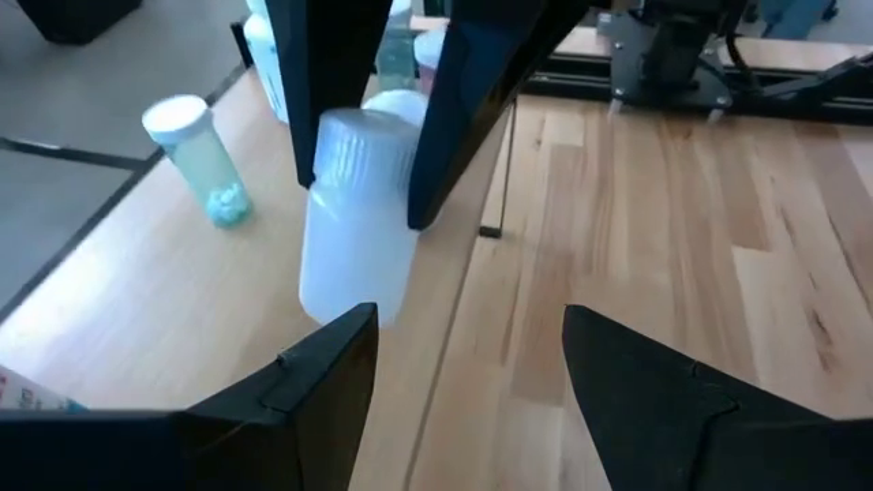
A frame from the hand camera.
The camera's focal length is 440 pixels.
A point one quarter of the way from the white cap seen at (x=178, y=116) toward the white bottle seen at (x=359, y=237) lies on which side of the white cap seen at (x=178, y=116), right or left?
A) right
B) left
A) right
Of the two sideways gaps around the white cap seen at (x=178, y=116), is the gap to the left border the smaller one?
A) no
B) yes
B) yes
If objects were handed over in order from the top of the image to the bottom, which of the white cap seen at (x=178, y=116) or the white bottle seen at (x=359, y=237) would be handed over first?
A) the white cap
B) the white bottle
A) the white cap
